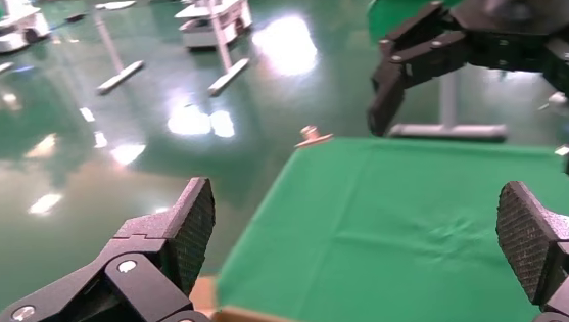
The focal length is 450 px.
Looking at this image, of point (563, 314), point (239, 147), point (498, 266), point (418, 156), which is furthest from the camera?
point (239, 147)

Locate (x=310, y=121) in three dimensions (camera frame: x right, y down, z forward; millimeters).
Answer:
(153, -228, 2559)

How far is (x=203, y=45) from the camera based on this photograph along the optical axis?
3914 mm

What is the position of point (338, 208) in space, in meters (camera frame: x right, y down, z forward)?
(0.097, 0.083, 0.775)

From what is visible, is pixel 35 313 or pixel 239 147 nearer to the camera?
pixel 35 313

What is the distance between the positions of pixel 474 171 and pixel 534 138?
53.59 inches

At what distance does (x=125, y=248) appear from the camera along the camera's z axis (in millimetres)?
118

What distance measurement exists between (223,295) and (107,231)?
1.578 m

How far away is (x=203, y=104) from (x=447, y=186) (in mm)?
2388

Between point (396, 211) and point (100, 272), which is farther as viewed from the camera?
point (396, 211)

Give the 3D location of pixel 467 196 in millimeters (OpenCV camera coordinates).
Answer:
(313, 61, 732)

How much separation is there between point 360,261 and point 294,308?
0.122 meters

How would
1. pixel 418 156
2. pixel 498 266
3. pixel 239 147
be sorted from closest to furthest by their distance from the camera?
pixel 498 266
pixel 418 156
pixel 239 147

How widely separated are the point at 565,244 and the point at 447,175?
2.347 ft

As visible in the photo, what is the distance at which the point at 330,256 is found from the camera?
68.9 centimetres

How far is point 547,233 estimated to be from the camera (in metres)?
0.114

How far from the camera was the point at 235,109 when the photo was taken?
111.82 inches

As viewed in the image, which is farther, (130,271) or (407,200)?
(407,200)

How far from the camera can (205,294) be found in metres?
0.648

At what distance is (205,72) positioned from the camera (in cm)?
342.9

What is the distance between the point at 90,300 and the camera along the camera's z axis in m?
0.106

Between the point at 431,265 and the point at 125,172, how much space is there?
2.122m

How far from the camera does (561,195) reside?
69.0cm
